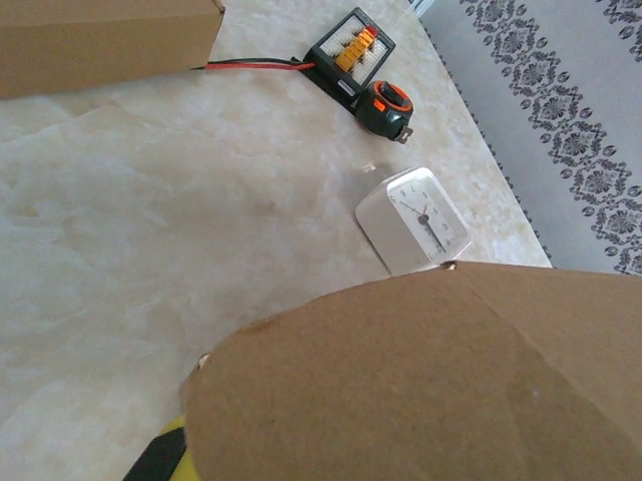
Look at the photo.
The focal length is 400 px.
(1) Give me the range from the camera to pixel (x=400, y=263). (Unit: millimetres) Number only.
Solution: 335
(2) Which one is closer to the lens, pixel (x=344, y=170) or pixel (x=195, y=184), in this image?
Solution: pixel (x=195, y=184)
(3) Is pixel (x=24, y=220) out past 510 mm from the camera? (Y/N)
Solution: N
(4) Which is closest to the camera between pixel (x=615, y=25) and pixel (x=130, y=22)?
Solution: pixel (x=130, y=22)
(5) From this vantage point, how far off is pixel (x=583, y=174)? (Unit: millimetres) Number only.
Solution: 531
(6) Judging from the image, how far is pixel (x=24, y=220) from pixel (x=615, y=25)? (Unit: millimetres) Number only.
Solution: 650
